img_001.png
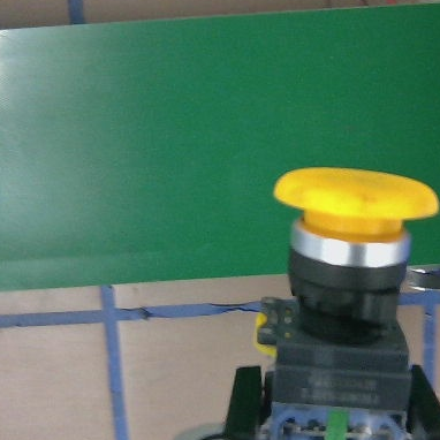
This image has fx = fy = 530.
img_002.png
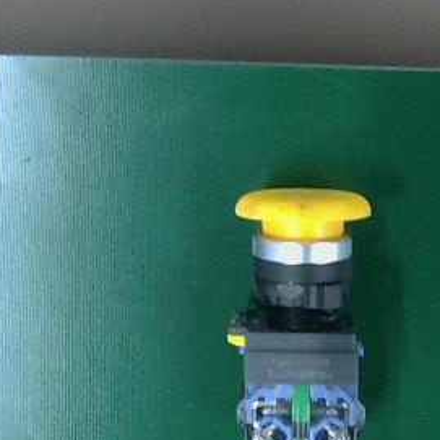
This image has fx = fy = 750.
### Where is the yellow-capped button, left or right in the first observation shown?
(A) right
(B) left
A

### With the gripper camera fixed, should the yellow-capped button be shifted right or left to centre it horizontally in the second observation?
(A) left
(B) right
A

